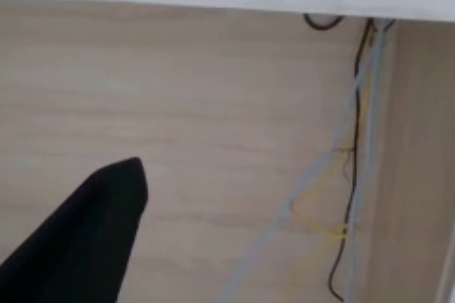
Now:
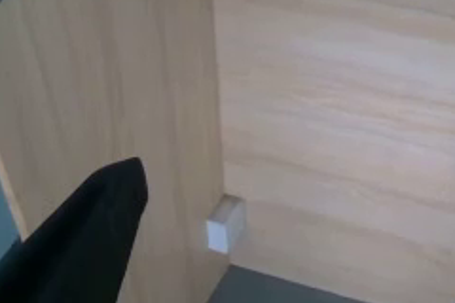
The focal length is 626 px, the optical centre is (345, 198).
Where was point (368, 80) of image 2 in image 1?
[46, 100]
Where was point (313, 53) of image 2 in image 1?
out of view
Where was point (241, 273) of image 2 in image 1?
out of view
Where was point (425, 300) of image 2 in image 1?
out of view
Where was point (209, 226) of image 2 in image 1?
out of view
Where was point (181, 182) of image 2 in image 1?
out of view
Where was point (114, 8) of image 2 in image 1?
out of view
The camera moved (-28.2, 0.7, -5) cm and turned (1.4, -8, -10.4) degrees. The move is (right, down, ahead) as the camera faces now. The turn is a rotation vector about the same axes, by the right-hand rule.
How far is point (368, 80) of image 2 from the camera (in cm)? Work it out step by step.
Match in image 1: (46, 100)
Lens distortion: small
Corrected for the turn = (46, 100) rotated by (-1.4, 8, 10.4) degrees = (167, 78)
Shift in x = 167 - 368 = -201 px
Pixels from centre = 167 - 345 = -178 px
Depth = (focal length · move right - pixels from centre · move ahead) / shift = (626 · (-28.2) - (-178) · (-5)) / (-201) = (-17653.2 - 890) / (-201) = -18543.2 / (-201) = 92.3 cm
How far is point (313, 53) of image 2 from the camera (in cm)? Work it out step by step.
Match in image 1: out of view, so can't triangulate
Estimated depth ≈ 90.8 cm
